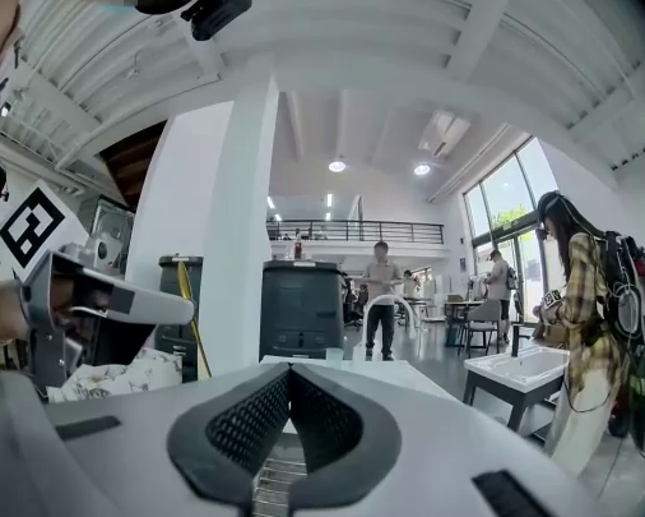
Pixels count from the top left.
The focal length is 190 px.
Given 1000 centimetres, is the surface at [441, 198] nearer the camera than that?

yes

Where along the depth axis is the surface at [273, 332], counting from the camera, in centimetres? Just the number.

106.5

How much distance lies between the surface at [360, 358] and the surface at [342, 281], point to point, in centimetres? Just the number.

57.9

